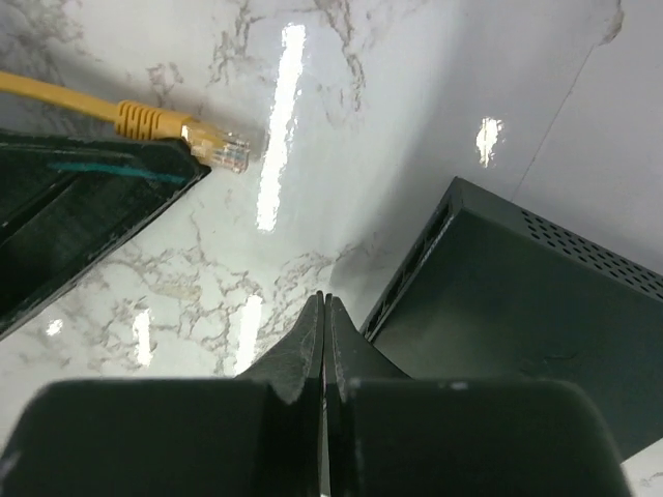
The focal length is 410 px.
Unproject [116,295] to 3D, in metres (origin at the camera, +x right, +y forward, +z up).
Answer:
(-0.101, 0.191, -0.022)

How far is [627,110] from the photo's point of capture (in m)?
0.110

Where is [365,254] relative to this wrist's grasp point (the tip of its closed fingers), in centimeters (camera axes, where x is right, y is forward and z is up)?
(1.5, 0.1, 1.9)

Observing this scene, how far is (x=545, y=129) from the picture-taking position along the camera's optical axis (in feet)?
0.382

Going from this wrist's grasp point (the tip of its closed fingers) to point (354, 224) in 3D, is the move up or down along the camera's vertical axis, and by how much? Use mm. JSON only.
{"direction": "up", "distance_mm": 30}

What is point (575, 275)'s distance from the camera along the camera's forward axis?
0.110 meters

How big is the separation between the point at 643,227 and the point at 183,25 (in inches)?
6.10

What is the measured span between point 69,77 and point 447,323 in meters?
0.152

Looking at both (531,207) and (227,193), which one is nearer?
(531,207)

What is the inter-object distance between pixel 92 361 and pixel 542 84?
0.245 m

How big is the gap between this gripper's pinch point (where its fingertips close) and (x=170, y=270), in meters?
0.073

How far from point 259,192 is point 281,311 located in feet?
0.179

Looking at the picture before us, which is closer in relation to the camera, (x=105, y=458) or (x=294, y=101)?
(x=105, y=458)

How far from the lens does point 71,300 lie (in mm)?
200

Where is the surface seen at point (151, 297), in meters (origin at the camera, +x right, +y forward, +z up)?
(-0.082, 0.186, -0.022)

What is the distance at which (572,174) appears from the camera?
4.76 inches

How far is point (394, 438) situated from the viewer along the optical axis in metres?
0.031

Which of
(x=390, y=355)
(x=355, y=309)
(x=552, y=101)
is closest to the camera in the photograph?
(x=552, y=101)

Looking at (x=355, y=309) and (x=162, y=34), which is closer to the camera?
(x=162, y=34)

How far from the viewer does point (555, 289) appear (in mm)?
113

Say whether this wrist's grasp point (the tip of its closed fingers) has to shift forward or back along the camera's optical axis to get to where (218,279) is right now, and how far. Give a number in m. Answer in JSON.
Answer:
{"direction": "forward", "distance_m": 0.023}

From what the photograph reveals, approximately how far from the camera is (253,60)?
0.124 meters

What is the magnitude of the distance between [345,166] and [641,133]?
0.279 ft

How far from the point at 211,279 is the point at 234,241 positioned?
0.078 feet

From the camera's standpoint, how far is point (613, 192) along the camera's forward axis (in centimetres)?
12.1

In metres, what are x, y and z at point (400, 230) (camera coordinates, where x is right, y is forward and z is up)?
(0.025, 0.143, 0.007)

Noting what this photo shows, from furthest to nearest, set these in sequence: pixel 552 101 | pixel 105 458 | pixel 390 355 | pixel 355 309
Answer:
pixel 355 309
pixel 390 355
pixel 552 101
pixel 105 458
